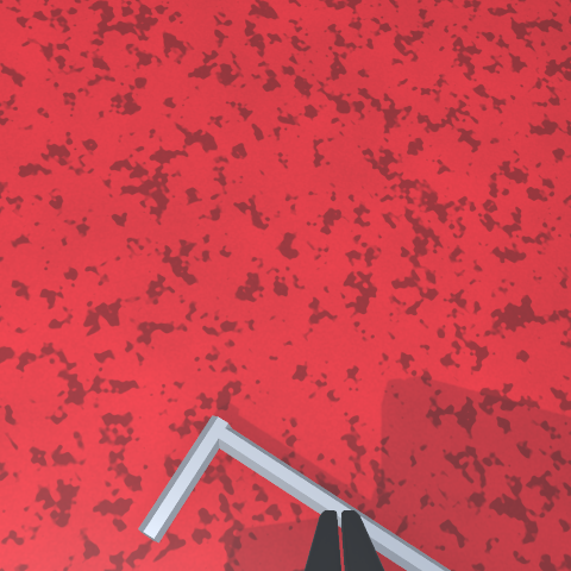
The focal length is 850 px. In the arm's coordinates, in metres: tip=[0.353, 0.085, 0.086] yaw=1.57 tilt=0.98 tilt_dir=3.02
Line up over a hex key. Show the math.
Hex key: at (277, 476)
Where the gripper would land if lowered vertically: (302, 532)
Offset right in the picture ≈ -0.006 m
Offset up in the picture ≈ 0.011 m
Picture right, in the arm's axes = (cos(yaw), sin(yaw)) = (cos(1.57), sin(1.57)) = (0.001, 1.000)
Picture up, in the arm's axes = (-sin(yaw), cos(yaw)) = (-1.000, 0.001)
Move = offset right × picture right + offset up × picture up = -0.006 × (0.001, 1.000) + 0.011 × (-1.000, 0.001) = (-0.011, -0.006) m
Goal = tip + move = (0.353, 0.085) + (-0.011, -0.006) = (0.342, 0.079) m
Distance to move = √((-0.011)² + (-0.006)²) = 0.013 m
Lined up to begin with (within 0.02 m)? 0.013 < 0.02, so yes
